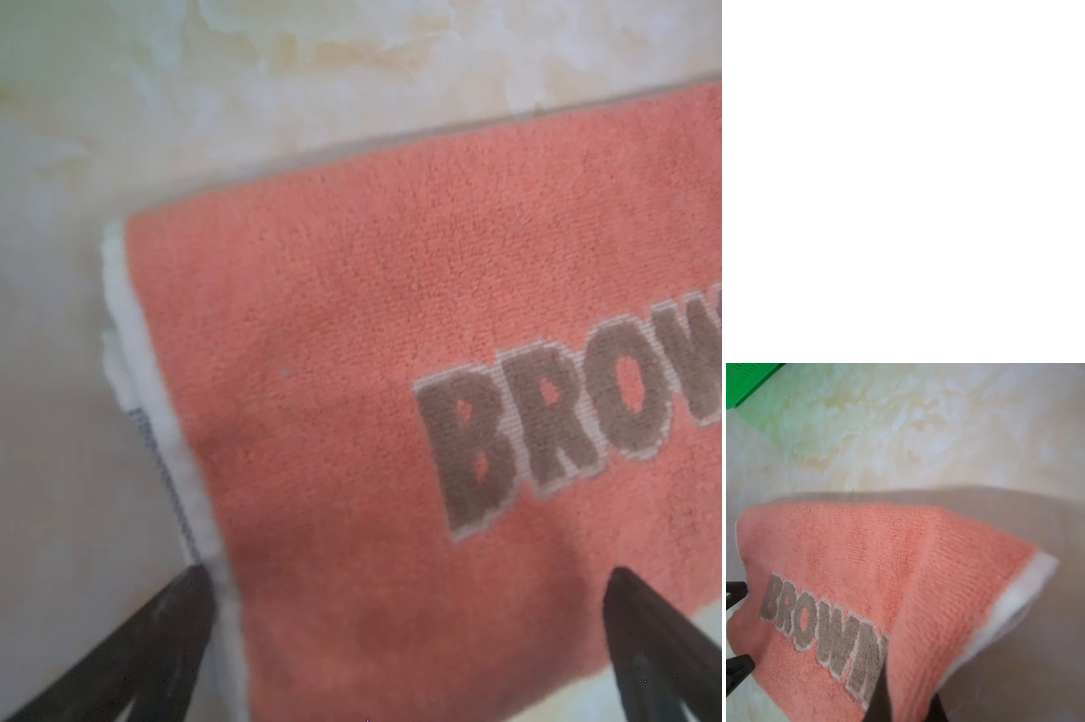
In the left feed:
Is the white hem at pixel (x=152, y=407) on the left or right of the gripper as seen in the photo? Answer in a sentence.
With the gripper as reference, the white hem at pixel (x=152, y=407) sits to the left.
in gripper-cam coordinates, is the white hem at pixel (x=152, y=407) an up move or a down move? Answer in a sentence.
In the wrist camera frame, the gripper points at the white hem at pixel (x=152, y=407) by going up.
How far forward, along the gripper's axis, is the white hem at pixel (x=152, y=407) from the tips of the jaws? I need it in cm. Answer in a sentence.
In the pointing direction, the distance still to close between the jaws and the white hem at pixel (x=152, y=407) is 1.8 cm.
